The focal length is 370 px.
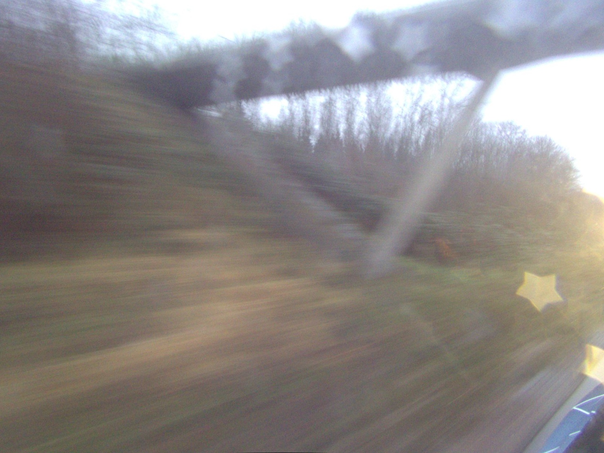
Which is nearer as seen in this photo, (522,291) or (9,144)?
(9,144)

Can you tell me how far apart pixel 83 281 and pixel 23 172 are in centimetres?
169

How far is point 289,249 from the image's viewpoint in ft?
21.0

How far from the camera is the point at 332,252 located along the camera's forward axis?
819 cm

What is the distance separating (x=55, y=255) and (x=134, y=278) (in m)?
1.19

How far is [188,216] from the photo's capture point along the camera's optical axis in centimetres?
589

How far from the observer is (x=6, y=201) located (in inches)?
181

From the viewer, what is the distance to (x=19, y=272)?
4.27 metres

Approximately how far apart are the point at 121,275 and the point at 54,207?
1.20 m

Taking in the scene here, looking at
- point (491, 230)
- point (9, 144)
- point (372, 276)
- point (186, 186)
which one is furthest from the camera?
point (491, 230)

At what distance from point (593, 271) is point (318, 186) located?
8968 millimetres

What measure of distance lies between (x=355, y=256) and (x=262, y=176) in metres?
3.30

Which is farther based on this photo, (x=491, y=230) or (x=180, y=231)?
(x=491, y=230)

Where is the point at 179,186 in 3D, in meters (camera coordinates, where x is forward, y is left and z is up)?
(6.00, 1.99, 0.63)

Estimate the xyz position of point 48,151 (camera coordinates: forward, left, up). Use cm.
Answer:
(552, 387, 110)

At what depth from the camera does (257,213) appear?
688 centimetres

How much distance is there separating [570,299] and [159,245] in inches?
315

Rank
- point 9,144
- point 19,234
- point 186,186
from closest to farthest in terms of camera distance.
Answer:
point 9,144
point 19,234
point 186,186

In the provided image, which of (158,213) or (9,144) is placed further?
(158,213)

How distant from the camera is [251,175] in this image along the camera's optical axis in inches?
370

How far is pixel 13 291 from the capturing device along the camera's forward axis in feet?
12.9

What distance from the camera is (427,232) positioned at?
13.0 metres

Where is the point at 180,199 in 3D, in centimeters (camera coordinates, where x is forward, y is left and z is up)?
(597, 197, 43)
